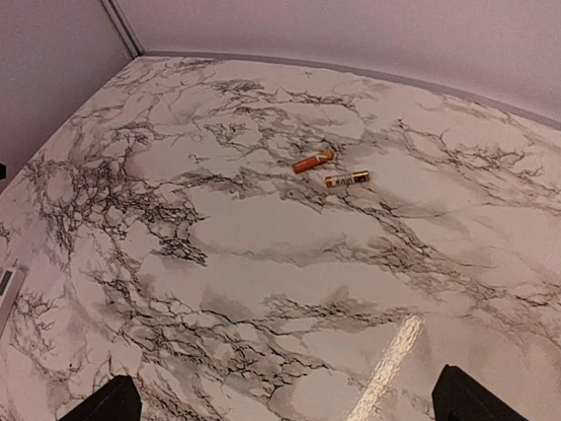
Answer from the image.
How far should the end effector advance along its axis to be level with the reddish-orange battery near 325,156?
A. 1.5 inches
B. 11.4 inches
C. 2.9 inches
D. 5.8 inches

B. 11.4 inches

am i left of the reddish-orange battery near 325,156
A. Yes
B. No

A. Yes

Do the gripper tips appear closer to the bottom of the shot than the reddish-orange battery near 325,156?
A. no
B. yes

B. yes

